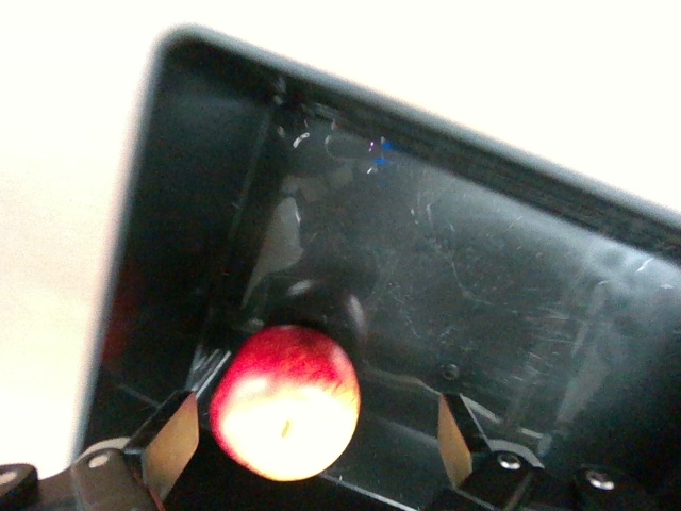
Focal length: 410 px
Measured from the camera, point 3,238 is 264 mm away.
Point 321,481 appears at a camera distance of 275 mm.
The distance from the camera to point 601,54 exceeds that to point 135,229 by 46 mm.
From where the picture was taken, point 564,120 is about 202 mm away.
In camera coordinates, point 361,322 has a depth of 244 mm.
